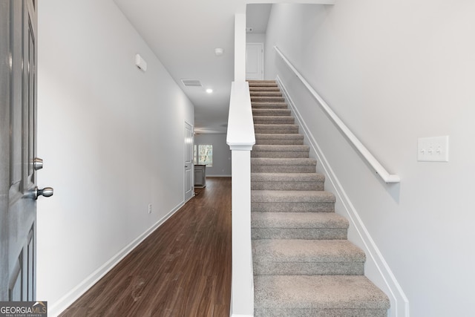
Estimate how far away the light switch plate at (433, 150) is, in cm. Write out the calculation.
Opposite edges: (417, 148), (448, 148)
Physical span ≈ 15.6 cm
Apparent span = 448 − 417 = 31 px
Focal length ≈ 210 px
Distance = focal length × physical span ÷ apparent span = 210 × 15.6 ÷ 31 = 105.7 cm
